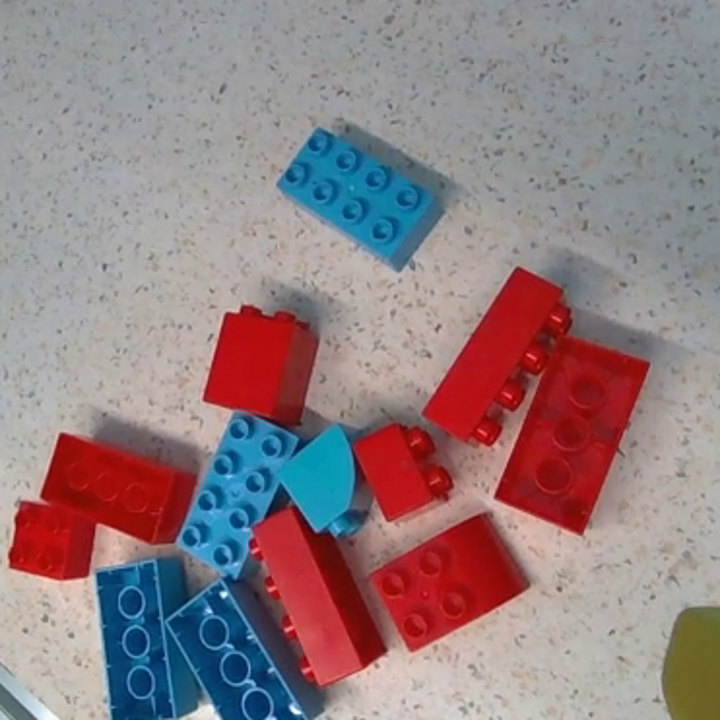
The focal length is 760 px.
Reading the picture as a north-up map, is the light blue brick at (323, 484) further south than the lt-blue brick at (241, 658)?
Answer: no
If you cropped rows off the bottom of the photo one at a time, which of the lt-blue brick at (241, 658) or the eight-stud blue brick at (336, 181) would disappear first?
Answer: the lt-blue brick
